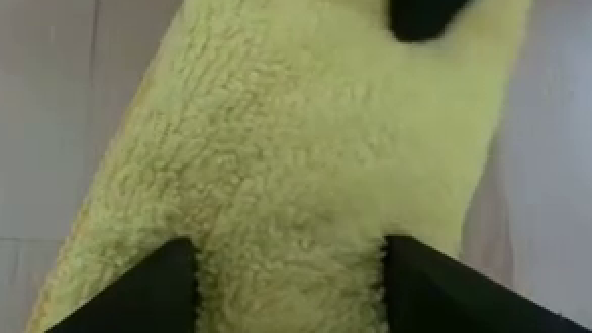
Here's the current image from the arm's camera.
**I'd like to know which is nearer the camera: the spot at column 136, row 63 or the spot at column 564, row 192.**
The spot at column 136, row 63.

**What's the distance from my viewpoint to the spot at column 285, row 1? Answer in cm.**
12.1cm.

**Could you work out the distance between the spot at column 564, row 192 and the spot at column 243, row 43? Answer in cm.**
8.3cm.

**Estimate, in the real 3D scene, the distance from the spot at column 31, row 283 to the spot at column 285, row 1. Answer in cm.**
6.8cm.

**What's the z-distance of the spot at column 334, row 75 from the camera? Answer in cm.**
11.9cm.

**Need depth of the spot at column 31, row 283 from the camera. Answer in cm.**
11.0cm.

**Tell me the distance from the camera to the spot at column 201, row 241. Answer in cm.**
11.1cm.

